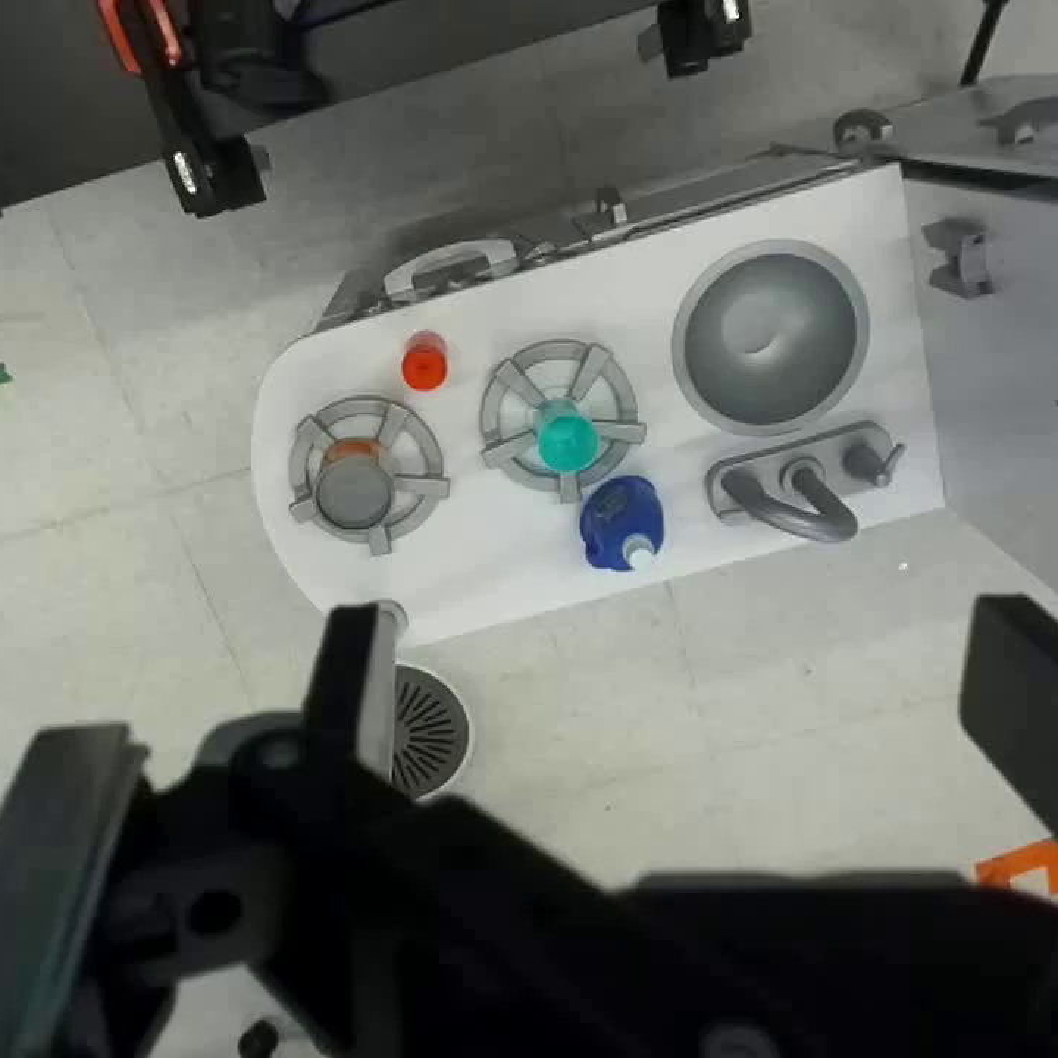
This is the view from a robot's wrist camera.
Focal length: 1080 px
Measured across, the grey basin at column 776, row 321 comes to 16.0cm.
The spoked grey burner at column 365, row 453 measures 13.1cm across.
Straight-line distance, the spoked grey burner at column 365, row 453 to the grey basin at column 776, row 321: 36.4cm.
